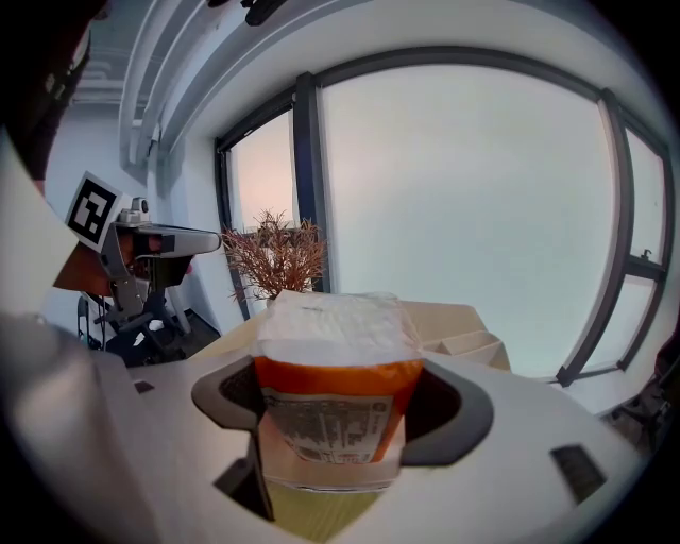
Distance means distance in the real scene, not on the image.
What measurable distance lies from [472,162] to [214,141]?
173.3 centimetres

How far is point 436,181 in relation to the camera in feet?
1.80

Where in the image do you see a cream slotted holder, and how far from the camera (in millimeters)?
[468,343], 265 millimeters

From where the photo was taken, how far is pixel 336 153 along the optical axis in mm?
681

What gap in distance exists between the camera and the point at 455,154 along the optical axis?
47.5 centimetres

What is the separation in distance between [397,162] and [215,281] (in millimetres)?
1509

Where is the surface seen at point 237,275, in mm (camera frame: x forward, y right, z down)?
(1299, -913, 45)

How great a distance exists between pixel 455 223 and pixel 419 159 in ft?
1.00

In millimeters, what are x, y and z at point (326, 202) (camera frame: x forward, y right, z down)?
(779, -65, -348)

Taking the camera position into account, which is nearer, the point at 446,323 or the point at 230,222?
the point at 446,323

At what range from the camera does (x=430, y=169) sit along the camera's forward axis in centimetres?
54.1

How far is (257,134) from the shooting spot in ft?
2.60

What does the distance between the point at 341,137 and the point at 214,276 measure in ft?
4.42

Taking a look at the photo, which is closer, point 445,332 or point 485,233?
point 445,332

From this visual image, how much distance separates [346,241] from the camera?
817 millimetres

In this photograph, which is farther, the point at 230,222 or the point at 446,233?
the point at 230,222

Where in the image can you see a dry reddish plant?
[278, 256]

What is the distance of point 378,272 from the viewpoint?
79.3cm

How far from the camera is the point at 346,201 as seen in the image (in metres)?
0.74
